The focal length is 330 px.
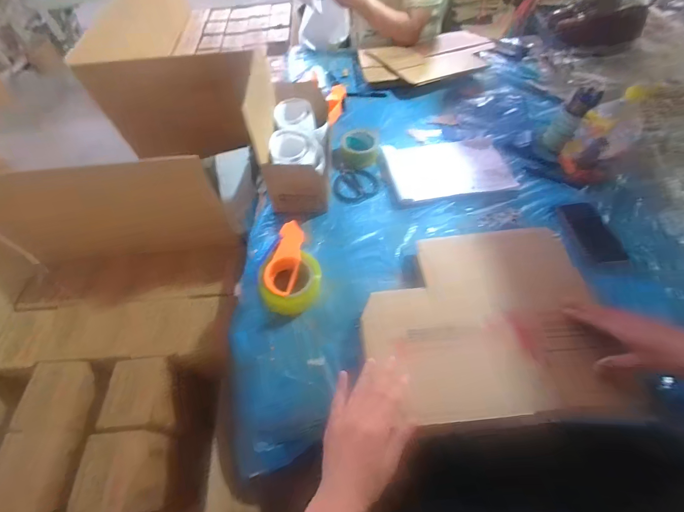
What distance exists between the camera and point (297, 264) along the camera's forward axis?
604 millimetres

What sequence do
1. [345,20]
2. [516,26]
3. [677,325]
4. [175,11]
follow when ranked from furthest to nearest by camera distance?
1. [175,11]
2. [516,26]
3. [345,20]
4. [677,325]

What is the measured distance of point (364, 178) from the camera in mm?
801

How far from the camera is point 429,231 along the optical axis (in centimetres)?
72.2

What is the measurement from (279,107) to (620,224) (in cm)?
82.9

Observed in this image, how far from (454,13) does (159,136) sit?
2049mm

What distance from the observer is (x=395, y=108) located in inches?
38.86

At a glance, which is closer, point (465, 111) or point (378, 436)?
point (378, 436)

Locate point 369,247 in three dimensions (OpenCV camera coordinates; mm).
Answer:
(58, -16, 683)

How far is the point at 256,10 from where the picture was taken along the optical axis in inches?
69.89

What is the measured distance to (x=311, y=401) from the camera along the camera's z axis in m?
0.551

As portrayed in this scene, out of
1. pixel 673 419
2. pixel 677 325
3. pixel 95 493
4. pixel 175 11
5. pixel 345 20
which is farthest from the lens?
pixel 175 11

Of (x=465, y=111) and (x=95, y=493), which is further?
(x=465, y=111)

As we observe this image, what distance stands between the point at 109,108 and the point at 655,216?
55.41 inches

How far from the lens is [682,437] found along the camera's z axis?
0.481 m

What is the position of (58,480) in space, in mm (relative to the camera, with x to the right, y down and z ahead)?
(-500, 397, 581)

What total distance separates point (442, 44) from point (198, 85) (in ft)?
3.087

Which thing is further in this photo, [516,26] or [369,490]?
[516,26]

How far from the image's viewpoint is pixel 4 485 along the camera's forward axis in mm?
571

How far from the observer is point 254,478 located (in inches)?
21.47

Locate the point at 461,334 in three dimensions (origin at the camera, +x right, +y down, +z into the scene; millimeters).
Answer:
(193, 128, 534)

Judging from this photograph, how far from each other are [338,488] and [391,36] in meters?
1.290

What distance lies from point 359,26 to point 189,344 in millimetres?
1420
